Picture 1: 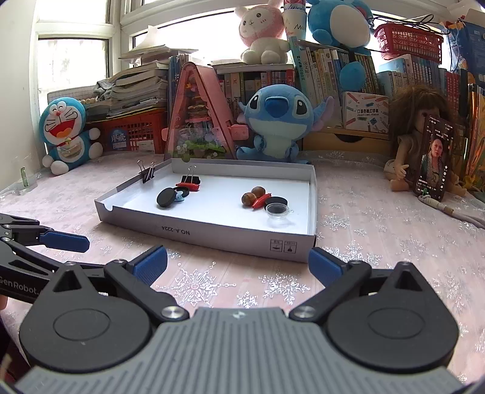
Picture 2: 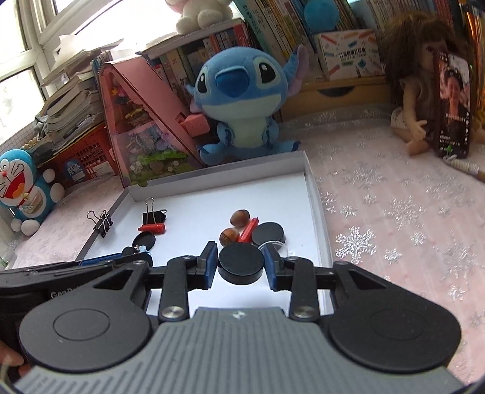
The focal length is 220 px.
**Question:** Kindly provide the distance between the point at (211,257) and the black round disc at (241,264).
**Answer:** 0.9 inches

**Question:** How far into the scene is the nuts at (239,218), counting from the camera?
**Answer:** 9.7 inches

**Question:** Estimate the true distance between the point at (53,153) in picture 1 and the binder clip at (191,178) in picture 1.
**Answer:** 21.1 inches

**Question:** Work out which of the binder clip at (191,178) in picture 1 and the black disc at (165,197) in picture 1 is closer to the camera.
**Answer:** the black disc

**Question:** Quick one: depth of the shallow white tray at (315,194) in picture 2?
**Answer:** 8.8 inches

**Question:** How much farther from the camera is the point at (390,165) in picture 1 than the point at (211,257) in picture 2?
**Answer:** 11.5 inches

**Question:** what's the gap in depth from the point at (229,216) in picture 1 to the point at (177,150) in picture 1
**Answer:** 8.5 inches

